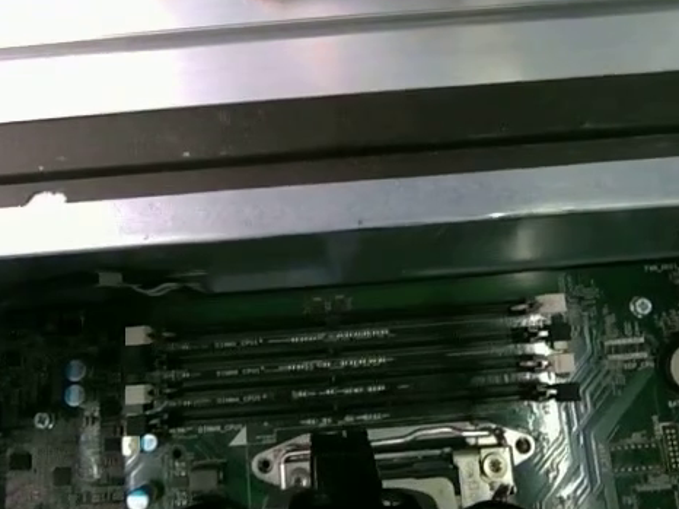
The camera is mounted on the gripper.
front-most of the surface at (589, 60), the surface at (621, 378):
surface at (621, 378)
camera-to-surface at (606, 164) distance (cm):
7.8
Euclidean distance the surface at (245, 45) to the surface at (589, 60) (cm):
15.7
the surface at (63, 19) distance to camera (cm):
25.9
depth at the surface at (598, 210) (cm):
7.8
nearest pick (the surface at (245, 45), the surface at (277, 260)):
surface at (277, 260)
3D dist the surface at (277, 260) to the surface at (598, 210) (cm):
11.5
